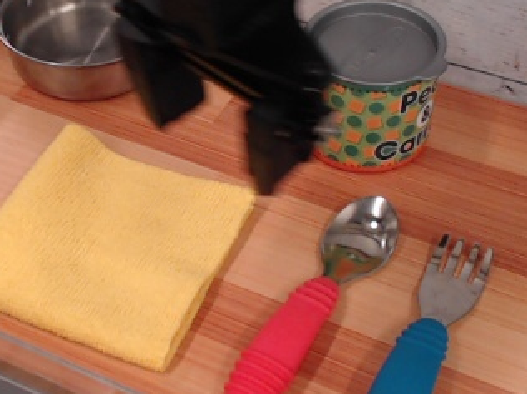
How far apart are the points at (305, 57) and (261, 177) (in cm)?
5.6
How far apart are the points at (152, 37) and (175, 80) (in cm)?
3.0
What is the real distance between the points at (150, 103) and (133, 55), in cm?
2.7
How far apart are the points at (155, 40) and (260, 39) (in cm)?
5.3
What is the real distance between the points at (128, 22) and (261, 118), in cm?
6.7
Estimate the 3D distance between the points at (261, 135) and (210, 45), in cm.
3.5
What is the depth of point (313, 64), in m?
0.323
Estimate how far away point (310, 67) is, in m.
0.322
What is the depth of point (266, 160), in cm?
35.0
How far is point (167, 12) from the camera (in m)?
0.337
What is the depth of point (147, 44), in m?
0.366
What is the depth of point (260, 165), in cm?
35.7
